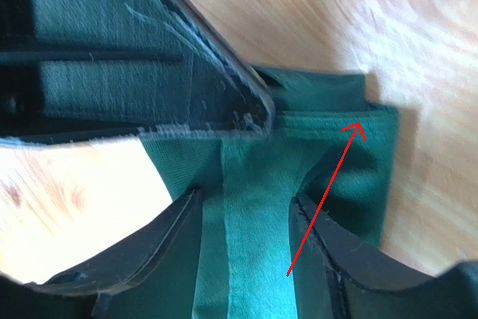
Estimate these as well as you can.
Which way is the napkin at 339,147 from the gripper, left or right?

Right.

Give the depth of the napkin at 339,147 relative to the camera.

Roughly 0.141 m.

